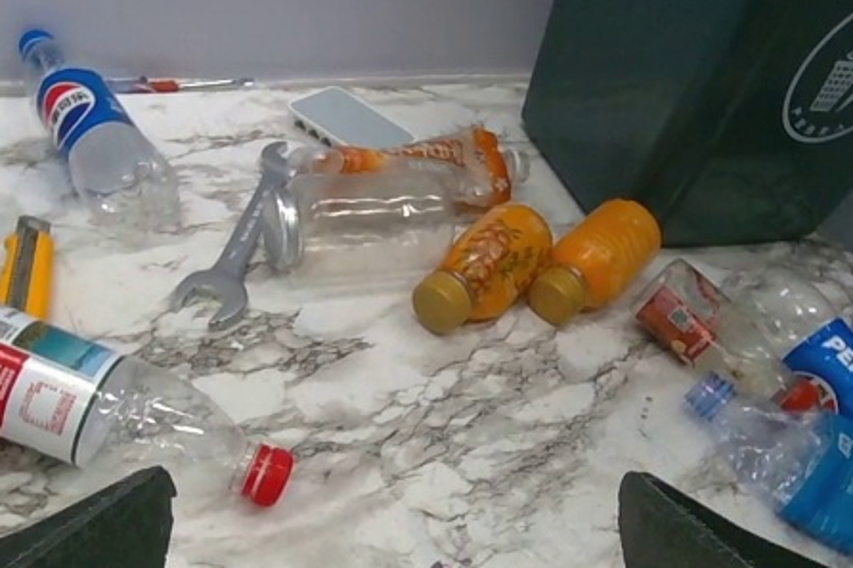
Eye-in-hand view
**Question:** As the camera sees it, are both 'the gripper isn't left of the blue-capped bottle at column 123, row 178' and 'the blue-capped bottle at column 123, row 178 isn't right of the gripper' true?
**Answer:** yes

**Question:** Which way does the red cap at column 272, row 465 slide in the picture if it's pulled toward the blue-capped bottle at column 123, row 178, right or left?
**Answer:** left

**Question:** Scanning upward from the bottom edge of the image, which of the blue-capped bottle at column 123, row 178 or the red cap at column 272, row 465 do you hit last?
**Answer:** the blue-capped bottle

